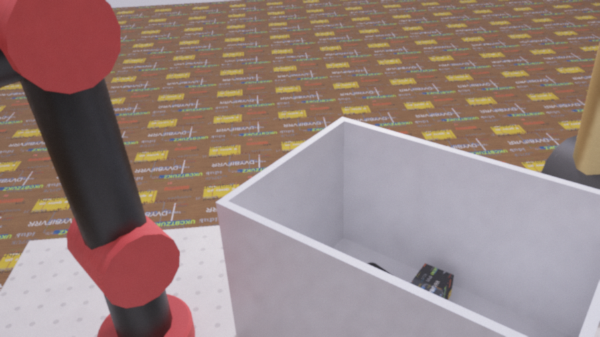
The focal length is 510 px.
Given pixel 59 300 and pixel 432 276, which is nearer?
pixel 432 276

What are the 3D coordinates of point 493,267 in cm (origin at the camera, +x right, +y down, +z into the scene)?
(26.2, 13.4, 69.1)

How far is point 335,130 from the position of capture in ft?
2.377

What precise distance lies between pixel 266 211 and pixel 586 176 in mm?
455

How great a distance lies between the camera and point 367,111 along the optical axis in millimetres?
2700

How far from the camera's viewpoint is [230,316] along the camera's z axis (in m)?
0.719

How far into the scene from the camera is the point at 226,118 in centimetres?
269.0

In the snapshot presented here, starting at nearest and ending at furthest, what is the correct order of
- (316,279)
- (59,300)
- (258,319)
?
(316,279) → (258,319) → (59,300)

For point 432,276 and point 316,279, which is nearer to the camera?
point 316,279

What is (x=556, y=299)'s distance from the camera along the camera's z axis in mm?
653

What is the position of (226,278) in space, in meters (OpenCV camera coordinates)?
(-0.114, 0.169, 0.784)

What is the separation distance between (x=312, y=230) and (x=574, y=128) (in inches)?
84.74

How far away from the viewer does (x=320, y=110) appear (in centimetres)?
273.0

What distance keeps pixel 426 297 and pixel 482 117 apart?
2.327 meters

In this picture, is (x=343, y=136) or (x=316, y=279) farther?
(x=343, y=136)

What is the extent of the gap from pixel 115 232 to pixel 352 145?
1.172 feet

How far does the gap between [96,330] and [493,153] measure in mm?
1972

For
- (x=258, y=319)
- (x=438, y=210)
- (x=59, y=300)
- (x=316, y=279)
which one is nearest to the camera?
(x=316, y=279)

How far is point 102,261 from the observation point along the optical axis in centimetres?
54.1

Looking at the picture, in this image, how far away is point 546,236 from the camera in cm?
62.2

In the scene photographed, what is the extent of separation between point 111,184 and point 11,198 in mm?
1898

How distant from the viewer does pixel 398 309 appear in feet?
1.534

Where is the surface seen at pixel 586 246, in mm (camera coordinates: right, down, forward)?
(335, 91, 597)
